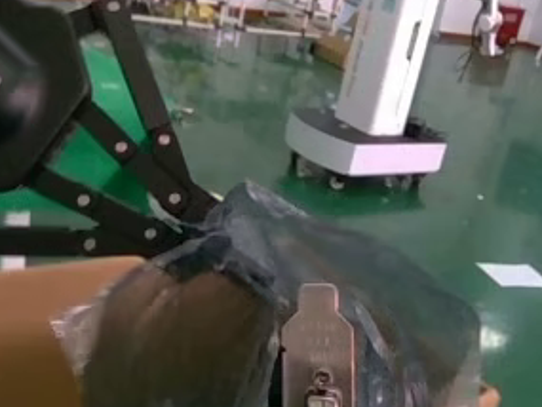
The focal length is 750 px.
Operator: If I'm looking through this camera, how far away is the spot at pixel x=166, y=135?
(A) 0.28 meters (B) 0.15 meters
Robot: A
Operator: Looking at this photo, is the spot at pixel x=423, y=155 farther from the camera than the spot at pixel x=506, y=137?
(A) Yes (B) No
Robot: B
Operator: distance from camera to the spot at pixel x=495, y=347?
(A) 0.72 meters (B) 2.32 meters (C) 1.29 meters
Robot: B
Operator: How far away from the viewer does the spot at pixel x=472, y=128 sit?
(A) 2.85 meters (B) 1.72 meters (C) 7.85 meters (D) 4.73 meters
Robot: D
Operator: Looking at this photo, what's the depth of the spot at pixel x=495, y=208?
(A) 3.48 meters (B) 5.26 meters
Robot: A
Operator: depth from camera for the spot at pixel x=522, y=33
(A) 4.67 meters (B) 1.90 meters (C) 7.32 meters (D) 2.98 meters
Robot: C
